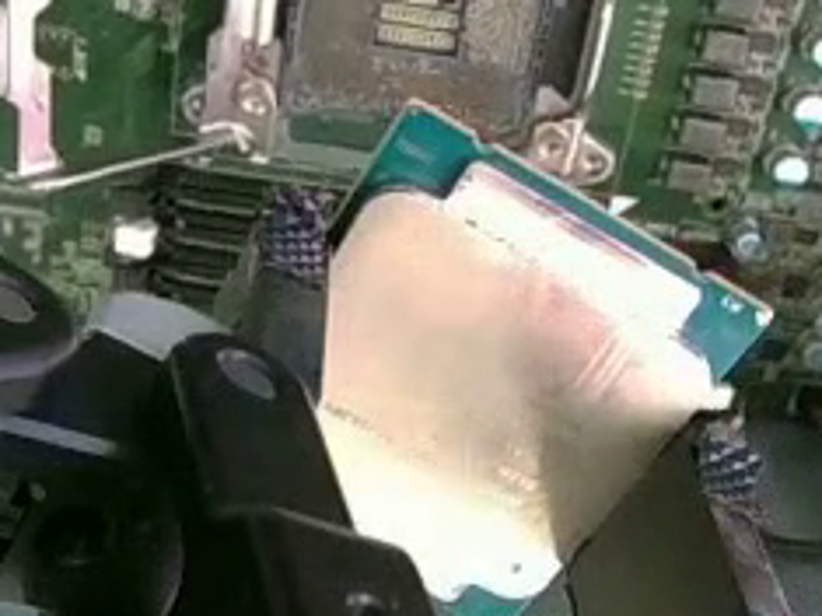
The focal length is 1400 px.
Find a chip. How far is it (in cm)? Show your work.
Pixel: (417, 1)
Edge pixels: (293, 0), (547, 28)
Span in pixels = √((547 − 293)² + (28 − 0)²) = 256 px
True span ≈ 5.7 cm
Distance = focal length × true span / span in pixels = 1400 × 5.7 / 256 = 31.2 cm
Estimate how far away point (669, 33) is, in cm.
31.3
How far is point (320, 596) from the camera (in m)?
0.085
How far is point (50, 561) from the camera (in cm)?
10.7
